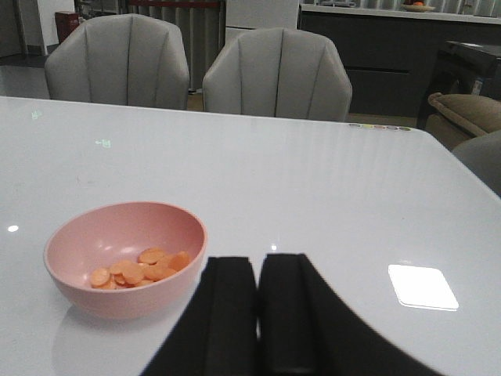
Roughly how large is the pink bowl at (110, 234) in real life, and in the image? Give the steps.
Physical size ~ 12.1 cm
Opposite edges: (44, 260), (201, 260)
Size in pixels = 201 - 44 = 157 px
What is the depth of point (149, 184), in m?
0.563
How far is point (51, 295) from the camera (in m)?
0.353
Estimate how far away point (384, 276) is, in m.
0.406
